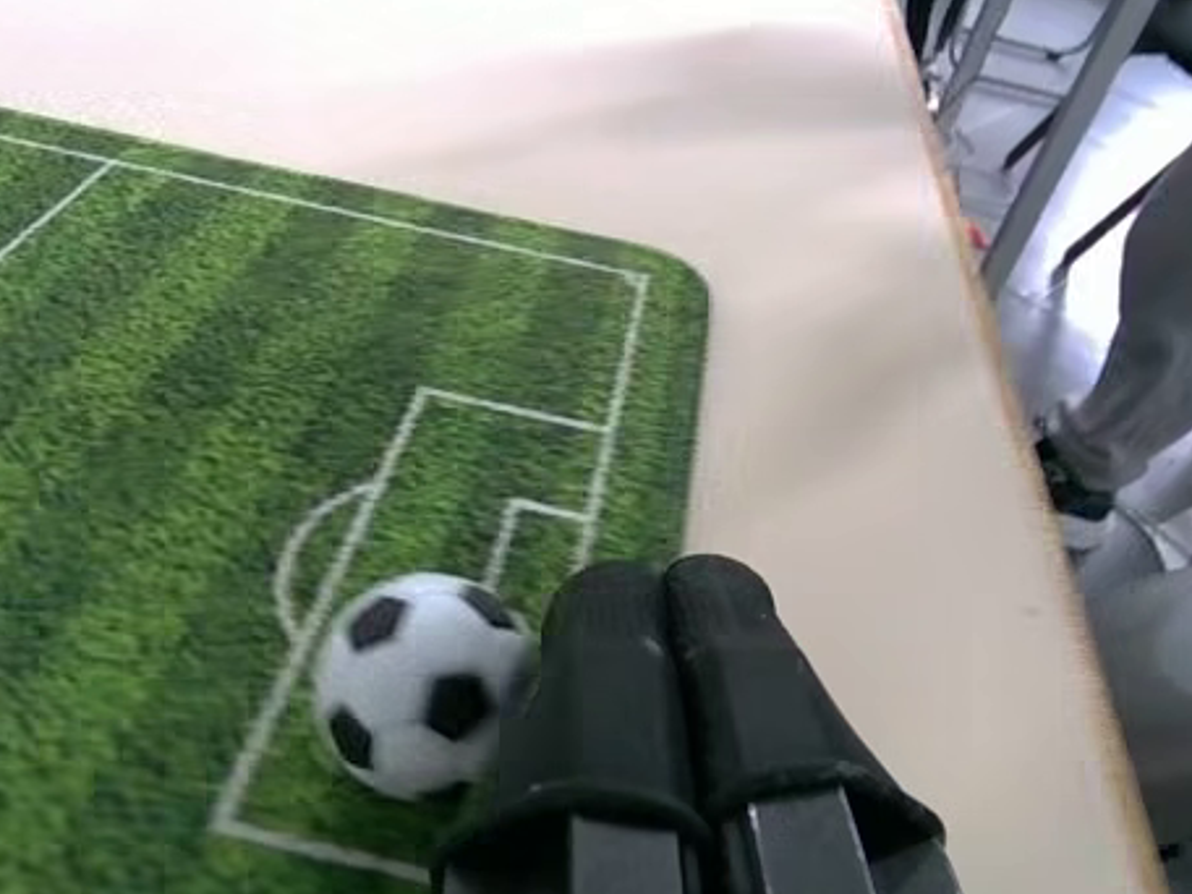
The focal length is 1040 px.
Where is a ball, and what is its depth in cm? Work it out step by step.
Pixel: (422, 680)
Edges: (370, 788), (455, 577)
Size in the image = √((455 − 370)² + (788 − 577)²) = 227 px
Actual size ≈ 2.3 cm
Depth = focal length × actual size / size in the image = 1040 × 2.3 / 227 = 10.5 cm
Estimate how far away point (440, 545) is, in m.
0.134
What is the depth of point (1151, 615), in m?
0.359
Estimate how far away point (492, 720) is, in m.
0.098
